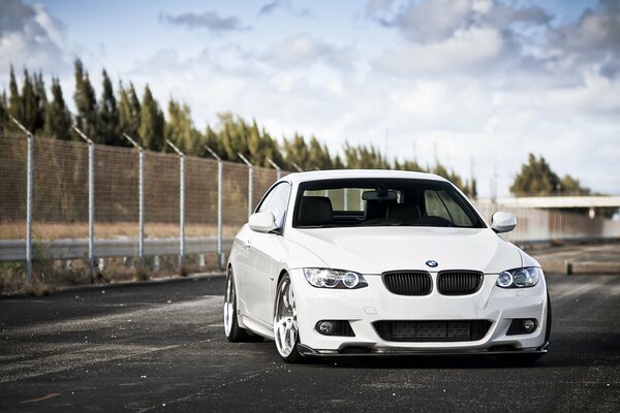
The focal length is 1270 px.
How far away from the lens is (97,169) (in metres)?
23.5

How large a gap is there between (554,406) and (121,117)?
242ft

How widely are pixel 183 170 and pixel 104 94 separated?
51451 mm

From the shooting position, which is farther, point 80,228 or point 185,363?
point 80,228

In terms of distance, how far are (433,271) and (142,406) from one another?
8.53 ft

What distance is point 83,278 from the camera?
2297cm

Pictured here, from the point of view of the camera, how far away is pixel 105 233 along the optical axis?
80.2 ft

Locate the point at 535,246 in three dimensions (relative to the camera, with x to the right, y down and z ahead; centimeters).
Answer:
(1241, 219, 7006)

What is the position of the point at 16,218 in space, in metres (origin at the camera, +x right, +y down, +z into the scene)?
(-4.79, 0.19, 20.77)

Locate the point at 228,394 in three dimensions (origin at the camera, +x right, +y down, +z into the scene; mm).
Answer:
(-512, 1191, 8047)

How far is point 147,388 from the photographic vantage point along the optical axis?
27.4 ft

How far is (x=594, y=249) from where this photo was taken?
206 ft

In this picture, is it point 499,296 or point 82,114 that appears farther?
point 82,114

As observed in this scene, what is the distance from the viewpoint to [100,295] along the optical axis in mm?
19469

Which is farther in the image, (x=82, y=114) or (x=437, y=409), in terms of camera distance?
(x=82, y=114)

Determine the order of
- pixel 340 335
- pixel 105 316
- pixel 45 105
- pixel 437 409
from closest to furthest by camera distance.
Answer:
pixel 437 409 → pixel 340 335 → pixel 105 316 → pixel 45 105

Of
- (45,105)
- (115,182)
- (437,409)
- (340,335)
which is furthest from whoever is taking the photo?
(45,105)

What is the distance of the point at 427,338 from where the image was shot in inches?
361

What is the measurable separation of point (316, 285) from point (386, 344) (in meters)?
0.67

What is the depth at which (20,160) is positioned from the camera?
20.7 meters

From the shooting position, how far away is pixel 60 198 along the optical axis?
22297mm

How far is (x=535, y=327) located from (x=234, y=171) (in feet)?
69.9

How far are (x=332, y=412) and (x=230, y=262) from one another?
195 inches
